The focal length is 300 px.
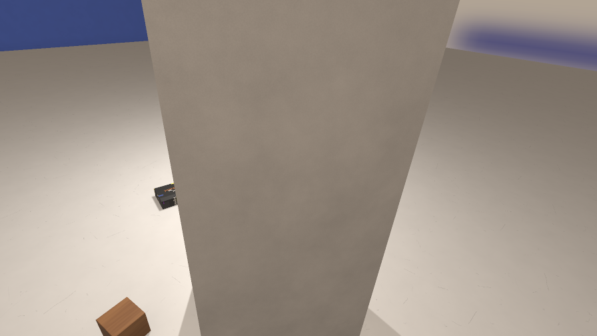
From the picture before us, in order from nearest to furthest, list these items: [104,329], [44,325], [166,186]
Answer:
[104,329], [44,325], [166,186]

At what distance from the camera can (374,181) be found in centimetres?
28.8

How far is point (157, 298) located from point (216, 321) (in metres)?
0.381

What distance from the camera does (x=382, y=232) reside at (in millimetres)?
332

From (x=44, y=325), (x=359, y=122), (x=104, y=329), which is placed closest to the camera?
(x=359, y=122)

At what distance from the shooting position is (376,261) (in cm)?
35.7

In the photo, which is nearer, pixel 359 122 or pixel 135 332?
pixel 359 122

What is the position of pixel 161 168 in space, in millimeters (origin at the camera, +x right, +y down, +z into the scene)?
(-478, 1, 1045)

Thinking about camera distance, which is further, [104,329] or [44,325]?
[44,325]

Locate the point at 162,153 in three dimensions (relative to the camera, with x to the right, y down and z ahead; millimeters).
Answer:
(-518, -57, 1137)

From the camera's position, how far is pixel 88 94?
1.634 m

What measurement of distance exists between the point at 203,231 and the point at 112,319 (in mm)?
419

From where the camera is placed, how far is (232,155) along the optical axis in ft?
0.734

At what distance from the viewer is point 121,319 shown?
521mm

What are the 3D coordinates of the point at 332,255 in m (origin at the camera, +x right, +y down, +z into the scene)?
(0.036, 0.095, 0.324)

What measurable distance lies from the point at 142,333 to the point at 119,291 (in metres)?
0.131

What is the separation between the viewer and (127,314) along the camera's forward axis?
52.9 cm

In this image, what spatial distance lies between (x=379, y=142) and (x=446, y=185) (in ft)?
3.064

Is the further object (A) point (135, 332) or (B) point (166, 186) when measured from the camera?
(B) point (166, 186)

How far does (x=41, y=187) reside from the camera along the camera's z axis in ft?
2.991

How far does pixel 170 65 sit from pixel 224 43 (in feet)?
0.114

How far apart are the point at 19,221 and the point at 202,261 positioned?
2.704 ft

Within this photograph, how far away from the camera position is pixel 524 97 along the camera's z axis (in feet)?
7.167
